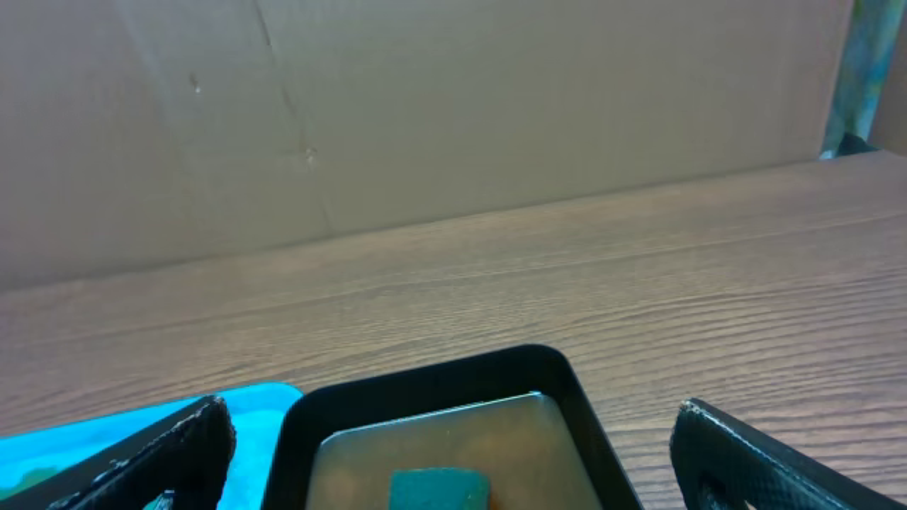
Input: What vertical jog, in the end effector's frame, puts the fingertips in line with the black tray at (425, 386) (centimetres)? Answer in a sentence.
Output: Move 14.5 centimeters down.
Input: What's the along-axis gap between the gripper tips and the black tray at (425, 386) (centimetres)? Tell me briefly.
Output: Something like 17.9 centimeters.
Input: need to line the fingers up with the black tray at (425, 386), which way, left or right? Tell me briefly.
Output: The black tray at (425, 386)? left.
